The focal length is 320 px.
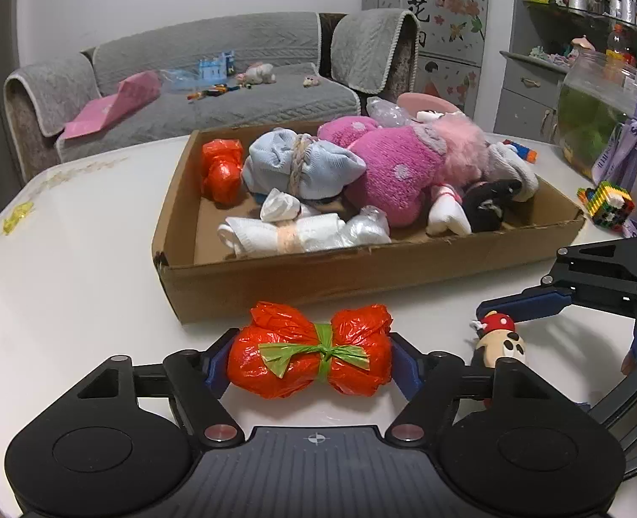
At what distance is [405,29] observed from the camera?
869 mm

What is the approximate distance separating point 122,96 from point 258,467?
1.189m

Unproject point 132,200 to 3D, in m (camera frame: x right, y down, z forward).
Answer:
(-0.195, -0.063, 0.288)

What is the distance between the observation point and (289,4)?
4.076 feet

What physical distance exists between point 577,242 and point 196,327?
0.367 metres

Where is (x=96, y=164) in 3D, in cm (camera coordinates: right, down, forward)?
(-33.5, -14.6, 37.8)

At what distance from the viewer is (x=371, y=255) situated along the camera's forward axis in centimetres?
15.6

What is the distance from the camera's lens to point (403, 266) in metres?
0.169

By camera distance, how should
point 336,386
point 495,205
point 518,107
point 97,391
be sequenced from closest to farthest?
1. point 97,391
2. point 336,386
3. point 495,205
4. point 518,107

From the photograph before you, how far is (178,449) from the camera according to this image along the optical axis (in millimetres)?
49

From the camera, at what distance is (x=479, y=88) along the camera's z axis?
1.275 metres

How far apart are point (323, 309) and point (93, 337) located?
14.7 centimetres

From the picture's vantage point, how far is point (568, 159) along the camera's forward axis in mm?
466

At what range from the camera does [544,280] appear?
14.6 cm

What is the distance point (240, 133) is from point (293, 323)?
0.250 meters

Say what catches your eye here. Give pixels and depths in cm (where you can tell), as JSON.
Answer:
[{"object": "colourful block cube", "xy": [609, 203]}, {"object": "cardboard box", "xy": [359, 275], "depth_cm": 16.5}, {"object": "grey sofa", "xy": [232, 93], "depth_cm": 104.4}, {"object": "fish tank", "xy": [592, 106]}, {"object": "white table", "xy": [71, 283], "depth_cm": 19.2}, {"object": "pink plush toy", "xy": [401, 165], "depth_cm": 20.4}]

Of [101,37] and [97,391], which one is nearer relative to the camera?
[97,391]

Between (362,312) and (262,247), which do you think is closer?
(362,312)
